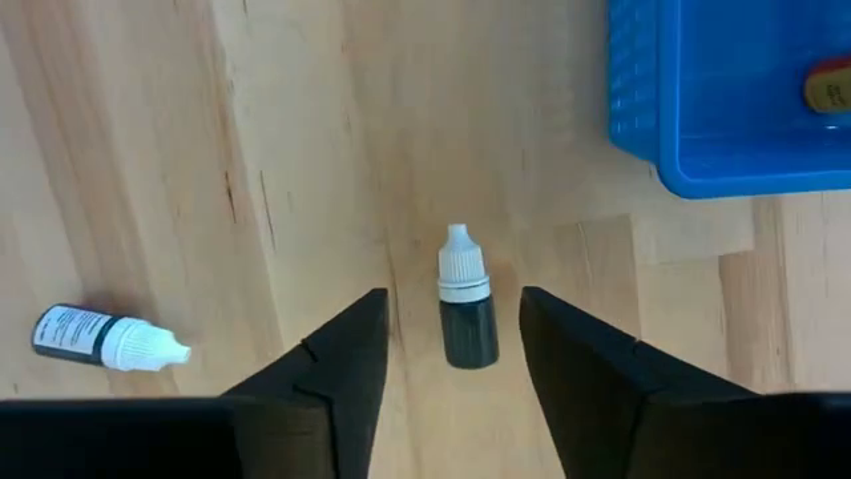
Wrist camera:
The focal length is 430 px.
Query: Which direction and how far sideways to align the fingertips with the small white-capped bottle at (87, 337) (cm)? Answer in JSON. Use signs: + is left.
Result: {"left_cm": 12.3}
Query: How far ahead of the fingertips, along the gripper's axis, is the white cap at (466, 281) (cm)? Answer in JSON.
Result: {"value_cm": 3.2}
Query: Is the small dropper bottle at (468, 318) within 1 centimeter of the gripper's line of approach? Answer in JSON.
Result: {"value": false}
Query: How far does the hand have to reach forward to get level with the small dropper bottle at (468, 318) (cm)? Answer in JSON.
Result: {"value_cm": 2.8}
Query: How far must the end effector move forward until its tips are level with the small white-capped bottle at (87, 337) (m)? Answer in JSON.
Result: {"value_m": 0.027}
